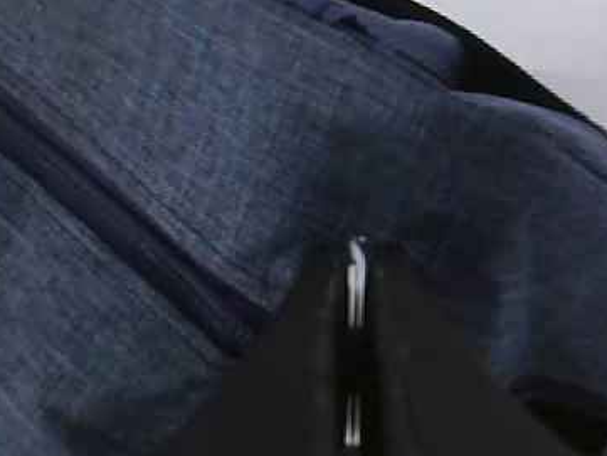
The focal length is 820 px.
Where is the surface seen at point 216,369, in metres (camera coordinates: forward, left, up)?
(0.140, 0.014, -0.023)

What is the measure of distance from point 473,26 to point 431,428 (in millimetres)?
298

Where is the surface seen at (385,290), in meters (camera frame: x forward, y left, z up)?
(0.102, -0.010, -0.008)

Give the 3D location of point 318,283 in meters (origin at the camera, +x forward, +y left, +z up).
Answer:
(0.104, -0.002, -0.007)

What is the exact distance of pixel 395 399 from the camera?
0.082 m

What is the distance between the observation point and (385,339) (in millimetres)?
92

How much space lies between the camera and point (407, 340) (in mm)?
91

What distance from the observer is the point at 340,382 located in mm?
97

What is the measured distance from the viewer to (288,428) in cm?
7.7

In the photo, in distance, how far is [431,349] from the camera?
3.53 inches

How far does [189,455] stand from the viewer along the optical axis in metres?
0.073

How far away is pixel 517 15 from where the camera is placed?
338 mm

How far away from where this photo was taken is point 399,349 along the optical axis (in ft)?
0.295

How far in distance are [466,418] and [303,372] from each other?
0.057 ft
